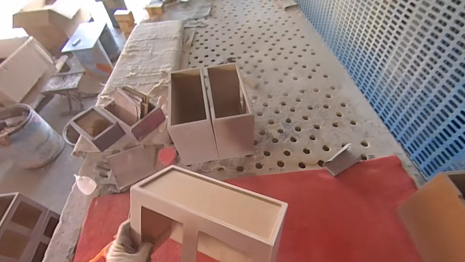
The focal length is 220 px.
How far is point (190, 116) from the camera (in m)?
0.716
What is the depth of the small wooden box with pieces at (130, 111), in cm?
82.0
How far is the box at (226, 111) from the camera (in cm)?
78.6
